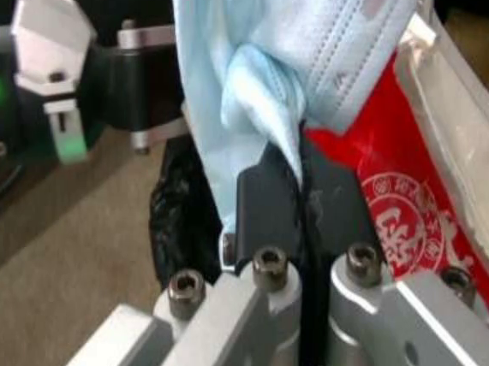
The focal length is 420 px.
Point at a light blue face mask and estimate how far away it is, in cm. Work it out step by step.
Location: (292, 18)
Opposite edges: (178, 53), (401, 32)
Size in the image = √((401 - 178)² + (53 - 32)²) = 224 px
True size ≈ 6.3 cm
Depth = focal length × true size / size in the image = 420 × 6.3 / 224 = 11.8 cm
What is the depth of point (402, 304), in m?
0.07
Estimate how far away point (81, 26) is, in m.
0.19
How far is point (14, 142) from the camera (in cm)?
18.2
